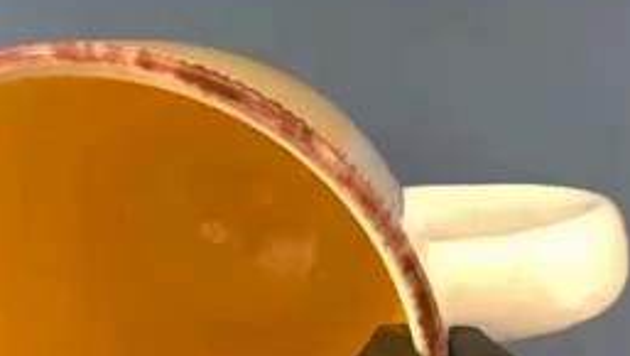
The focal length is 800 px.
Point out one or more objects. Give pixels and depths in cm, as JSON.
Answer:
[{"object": "orange mug", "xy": [94, 290], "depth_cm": 15.0}]

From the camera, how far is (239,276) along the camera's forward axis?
0.534ft

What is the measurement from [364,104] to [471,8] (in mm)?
36

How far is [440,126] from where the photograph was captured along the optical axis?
200mm

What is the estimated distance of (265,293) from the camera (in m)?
0.162

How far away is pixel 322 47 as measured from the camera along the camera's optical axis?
0.200 metres

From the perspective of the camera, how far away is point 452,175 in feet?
0.663

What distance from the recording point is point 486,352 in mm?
94

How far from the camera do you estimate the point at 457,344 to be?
0.097m

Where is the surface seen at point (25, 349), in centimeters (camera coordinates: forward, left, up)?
(13.8, 5.0, -3.0)

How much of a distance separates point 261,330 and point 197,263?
19mm

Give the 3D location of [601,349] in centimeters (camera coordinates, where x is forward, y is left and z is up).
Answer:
(20.3, -7.6, -4.5)

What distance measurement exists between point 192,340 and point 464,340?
0.243 ft

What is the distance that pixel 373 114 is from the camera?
20.1 centimetres
